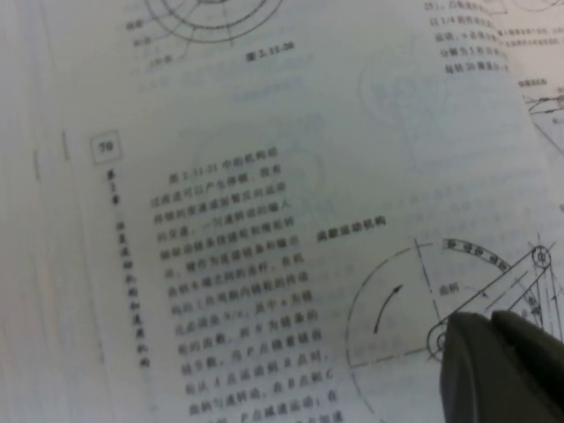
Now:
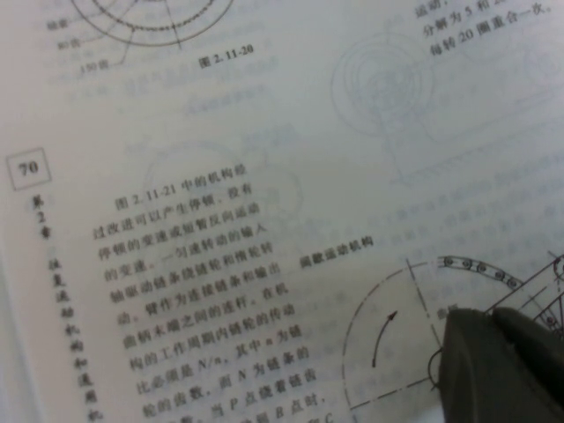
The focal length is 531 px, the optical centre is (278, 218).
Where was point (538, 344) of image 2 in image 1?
on the gripper
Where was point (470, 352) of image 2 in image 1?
on the gripper
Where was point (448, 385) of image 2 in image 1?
on the gripper
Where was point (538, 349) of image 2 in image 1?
on the gripper
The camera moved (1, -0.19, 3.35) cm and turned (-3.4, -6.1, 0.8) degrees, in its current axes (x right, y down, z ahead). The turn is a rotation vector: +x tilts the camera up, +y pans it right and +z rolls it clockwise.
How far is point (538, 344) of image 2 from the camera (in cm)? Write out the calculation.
Same point in image 1: it moves with the camera, so can't triangulate
Depth ~ 9.5 cm
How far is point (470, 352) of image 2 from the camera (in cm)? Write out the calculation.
Same point in image 1: it moves with the camera, so can't triangulate
Depth ~ 9.2 cm
